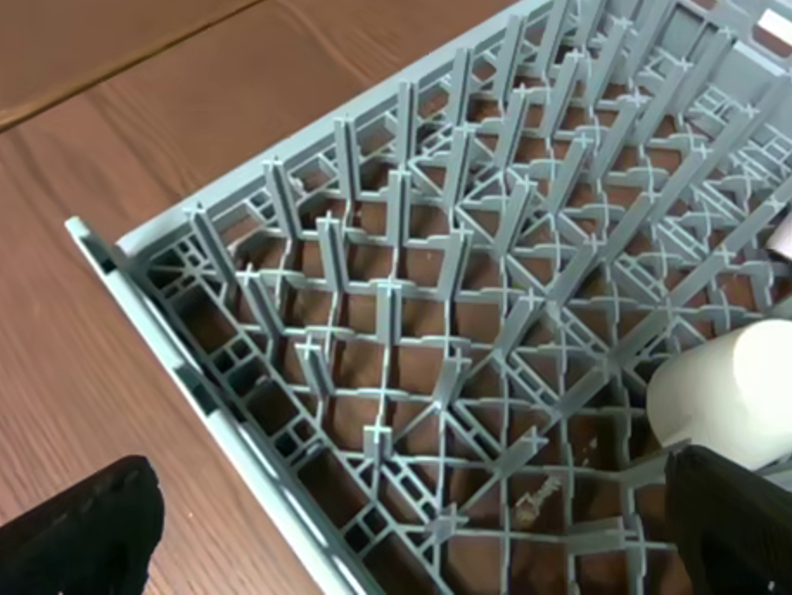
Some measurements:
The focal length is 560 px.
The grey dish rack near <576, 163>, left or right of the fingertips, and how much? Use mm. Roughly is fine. Right by 119 millimetres.
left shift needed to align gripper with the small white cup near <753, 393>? Nope.
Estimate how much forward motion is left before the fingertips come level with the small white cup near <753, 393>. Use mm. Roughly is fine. 146 millimetres.
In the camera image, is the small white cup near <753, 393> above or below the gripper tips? Above.
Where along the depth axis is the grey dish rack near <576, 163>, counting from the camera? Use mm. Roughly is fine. 392 millimetres.
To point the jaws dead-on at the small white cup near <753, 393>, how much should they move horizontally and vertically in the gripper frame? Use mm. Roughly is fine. Right by 166 millimetres, then down by 91 millimetres.
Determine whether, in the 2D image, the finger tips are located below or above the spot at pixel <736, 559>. Above.
